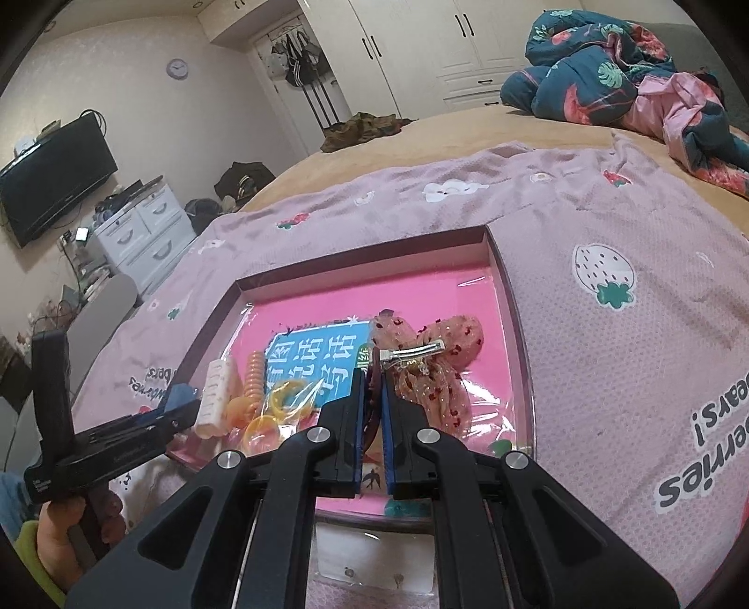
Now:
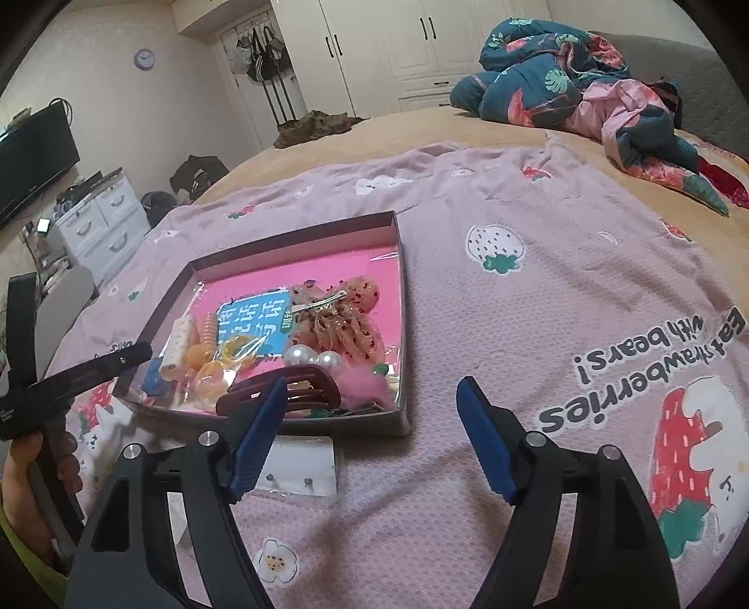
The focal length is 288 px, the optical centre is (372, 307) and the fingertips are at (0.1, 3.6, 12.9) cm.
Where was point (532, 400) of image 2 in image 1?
[654, 471]
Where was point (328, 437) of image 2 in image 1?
[429, 535]
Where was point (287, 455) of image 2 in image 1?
[373, 549]
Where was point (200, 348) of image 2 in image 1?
[243, 401]
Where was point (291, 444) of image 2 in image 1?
[379, 540]
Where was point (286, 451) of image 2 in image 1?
[373, 546]
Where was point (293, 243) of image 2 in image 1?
[362, 262]
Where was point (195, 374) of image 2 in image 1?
[242, 433]
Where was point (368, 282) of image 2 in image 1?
[471, 321]
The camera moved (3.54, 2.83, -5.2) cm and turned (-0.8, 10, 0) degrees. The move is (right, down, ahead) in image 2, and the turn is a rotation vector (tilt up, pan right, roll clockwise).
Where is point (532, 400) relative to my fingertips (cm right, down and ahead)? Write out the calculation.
Match in image 1: (654, 471)
Lens distortion: too large to triangulate
Depth by eye ≈ 15.3 cm
Right of the camera ≈ 10.0 cm
Down from the camera ≈ 5.8 cm
Offset = (right, down, depth) - fingertips = (10.0, 5.8, 15.3) - (0.1, 3.6, 12.9) = (9.9, 2.2, 2.4) cm
Between the fingers? no
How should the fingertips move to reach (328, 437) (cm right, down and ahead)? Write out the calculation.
Match in image 1: (429, 535)
Lens distortion: too large to triangulate
Depth by eye ≈ 16.1 cm
Right of the camera ≈ -2.7 cm
Down from the camera ≈ 7.9 cm
Offset = (right, down, depth) - fingertips = (-2.7, 7.9, 16.1) - (0.1, 3.6, 12.9) = (-2.8, 4.3, 3.2) cm
Between the fingers? no
